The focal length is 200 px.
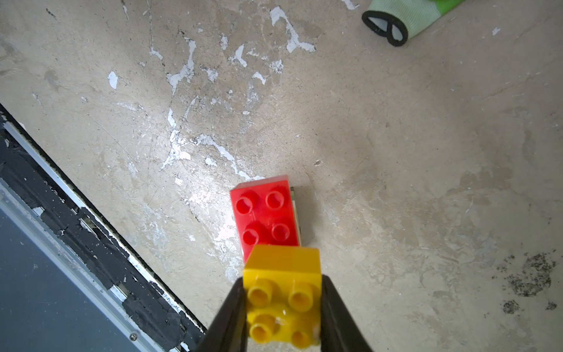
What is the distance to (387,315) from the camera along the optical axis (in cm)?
25.9

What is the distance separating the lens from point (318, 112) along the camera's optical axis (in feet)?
0.743

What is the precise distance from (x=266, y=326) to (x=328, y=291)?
1.10 inches

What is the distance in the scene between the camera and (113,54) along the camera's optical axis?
227mm

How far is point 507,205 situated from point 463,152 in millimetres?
82

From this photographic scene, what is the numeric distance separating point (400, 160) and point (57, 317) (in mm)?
494

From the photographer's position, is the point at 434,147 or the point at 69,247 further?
the point at 69,247

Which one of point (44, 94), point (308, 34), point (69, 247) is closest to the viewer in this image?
point (308, 34)

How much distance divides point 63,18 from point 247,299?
0.345 meters

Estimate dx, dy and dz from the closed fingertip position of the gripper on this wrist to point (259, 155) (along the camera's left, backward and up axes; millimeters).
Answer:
(24, -141, 72)

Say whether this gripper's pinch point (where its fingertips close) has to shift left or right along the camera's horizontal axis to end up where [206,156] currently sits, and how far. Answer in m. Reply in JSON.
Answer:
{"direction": "left", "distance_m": 0.088}

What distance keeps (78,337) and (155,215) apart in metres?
0.209

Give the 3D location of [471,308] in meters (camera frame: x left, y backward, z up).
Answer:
(-0.246, -0.253, -0.159)

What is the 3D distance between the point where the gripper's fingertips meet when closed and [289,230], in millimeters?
26

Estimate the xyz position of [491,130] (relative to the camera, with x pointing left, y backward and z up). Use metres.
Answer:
(-0.237, -0.222, 0.047)

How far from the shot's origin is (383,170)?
0.233 meters

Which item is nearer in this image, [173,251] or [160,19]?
[160,19]

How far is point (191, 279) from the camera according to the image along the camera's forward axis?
10.38 inches

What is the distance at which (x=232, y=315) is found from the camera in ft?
0.232

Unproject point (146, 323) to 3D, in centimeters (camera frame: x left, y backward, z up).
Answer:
(18.4, -27.2, -19.1)

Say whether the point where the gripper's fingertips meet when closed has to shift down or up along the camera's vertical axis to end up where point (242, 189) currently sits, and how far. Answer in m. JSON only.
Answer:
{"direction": "up", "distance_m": 0.044}

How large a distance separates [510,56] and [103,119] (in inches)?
18.19

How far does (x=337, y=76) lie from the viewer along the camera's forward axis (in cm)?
22.0

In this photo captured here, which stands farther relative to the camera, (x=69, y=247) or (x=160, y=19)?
(x=69, y=247)

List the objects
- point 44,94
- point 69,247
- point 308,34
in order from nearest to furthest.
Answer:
point 308,34 → point 44,94 → point 69,247

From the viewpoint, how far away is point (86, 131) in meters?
0.241

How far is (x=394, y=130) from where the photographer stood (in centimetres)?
22.6
